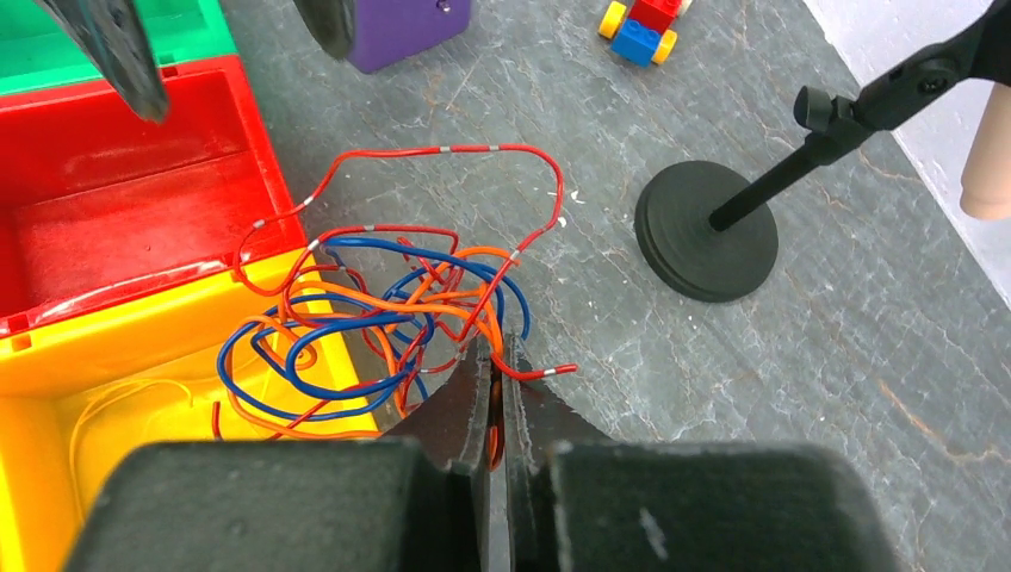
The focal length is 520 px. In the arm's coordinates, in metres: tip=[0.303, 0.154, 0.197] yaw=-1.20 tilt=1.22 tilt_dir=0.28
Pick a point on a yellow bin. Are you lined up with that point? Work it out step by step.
Yellow bin: pixel (110, 386)
Going straight down, the gripper lands at: (434, 408)
Offset right in the picture ≈ -0.180 m
Offset up in the picture ≈ 0.008 m
Picture right, in the arm's axes = (cos(yaw), sin(yaw)) = (cos(-1.20), sin(-1.20)) = (0.362, -0.932)
Picture up, in the arm's axes = (-sin(yaw), cos(yaw)) = (0.932, 0.362)
Move = offset right · picture right + offset up · picture up = -0.180 · (0.362, -0.932) + 0.008 · (0.932, 0.362) = (-0.058, 0.171) m
New position = tip + move = (0.303, 0.154) + (-0.058, 0.171) = (0.245, 0.325) m
Length of the move = √((-0.058)² + 0.171²) = 0.181 m
Lined up (within 0.02 m)? 0.181 ≥ 0.02, so no
